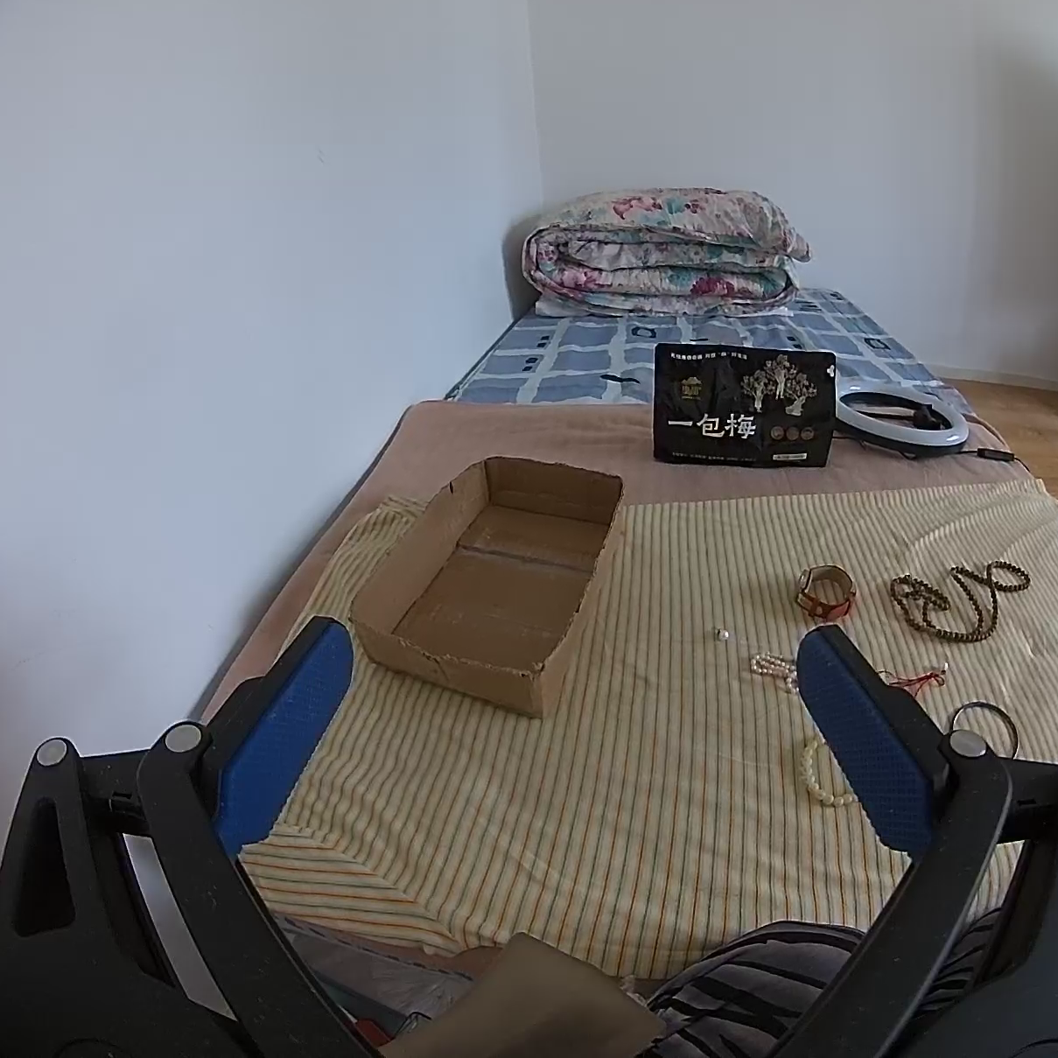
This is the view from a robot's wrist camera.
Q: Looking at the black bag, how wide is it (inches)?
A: 5.8 inches.
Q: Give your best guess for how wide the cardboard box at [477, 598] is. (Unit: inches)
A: 7.1 inches.
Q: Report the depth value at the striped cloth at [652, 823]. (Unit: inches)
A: 11.8 inches.
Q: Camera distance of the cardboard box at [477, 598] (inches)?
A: 19.2 inches.
